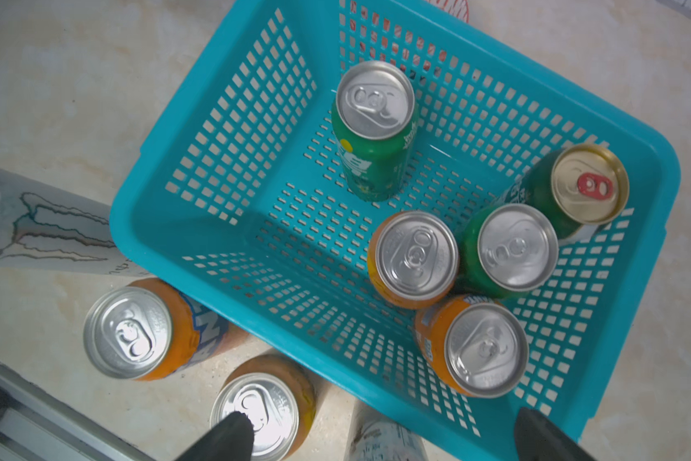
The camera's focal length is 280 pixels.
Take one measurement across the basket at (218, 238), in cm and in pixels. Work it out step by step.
Physical size ~ 35.3 cm
Opposite edges: (188, 73), (626, 335)
Size in pixels = sqrt((626 - 188)**2 + (335 - 73)**2) = 510 px
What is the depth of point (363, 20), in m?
0.232
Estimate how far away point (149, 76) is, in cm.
31.3
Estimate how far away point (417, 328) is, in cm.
23.9
